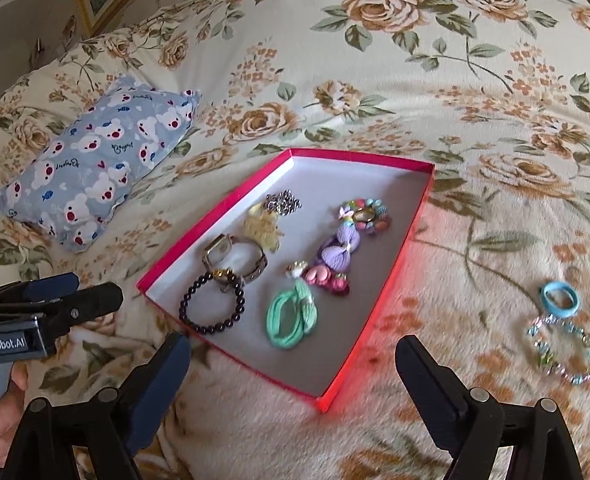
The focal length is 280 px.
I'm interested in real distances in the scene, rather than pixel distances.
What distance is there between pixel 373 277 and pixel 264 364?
0.110 m

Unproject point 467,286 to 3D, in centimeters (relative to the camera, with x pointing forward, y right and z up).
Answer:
(19.0, 13.7, -3.5)

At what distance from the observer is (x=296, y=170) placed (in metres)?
0.398

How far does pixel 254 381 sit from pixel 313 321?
6.0 centimetres

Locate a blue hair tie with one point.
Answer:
[559,298]

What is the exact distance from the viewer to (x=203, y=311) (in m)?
0.236

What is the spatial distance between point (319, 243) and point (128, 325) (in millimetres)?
241

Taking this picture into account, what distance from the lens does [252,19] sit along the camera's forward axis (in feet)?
1.725

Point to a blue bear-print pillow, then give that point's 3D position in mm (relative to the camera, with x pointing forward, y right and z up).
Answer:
(103, 159), at (509, -431, 189)

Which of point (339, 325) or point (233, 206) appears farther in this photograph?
point (233, 206)

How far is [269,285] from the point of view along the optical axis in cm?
24.3

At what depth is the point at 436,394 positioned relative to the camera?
0.069 meters

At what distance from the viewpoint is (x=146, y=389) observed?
0.067 metres

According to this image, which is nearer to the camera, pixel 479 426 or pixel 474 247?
pixel 479 426

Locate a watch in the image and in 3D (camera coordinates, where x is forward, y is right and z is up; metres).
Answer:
[234, 256], at (0.287, -0.063, -0.017)

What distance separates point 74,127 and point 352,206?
689mm

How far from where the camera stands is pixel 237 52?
1.909ft

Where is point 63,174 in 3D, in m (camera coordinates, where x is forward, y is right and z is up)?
(0.441, -0.498, 0.152)

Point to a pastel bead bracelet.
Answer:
(565, 349)

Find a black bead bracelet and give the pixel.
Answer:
[212,306]

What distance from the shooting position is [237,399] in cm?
17.0

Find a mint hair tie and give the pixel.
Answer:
(291, 317)

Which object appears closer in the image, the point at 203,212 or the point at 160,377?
the point at 160,377
